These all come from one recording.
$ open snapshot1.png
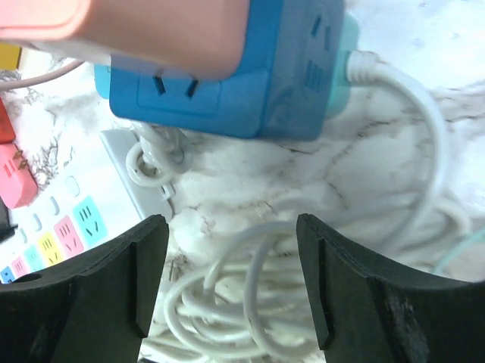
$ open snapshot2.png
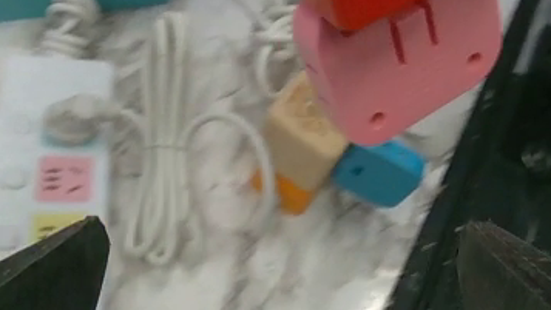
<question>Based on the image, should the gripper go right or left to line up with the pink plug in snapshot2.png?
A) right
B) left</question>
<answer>A) right</answer>
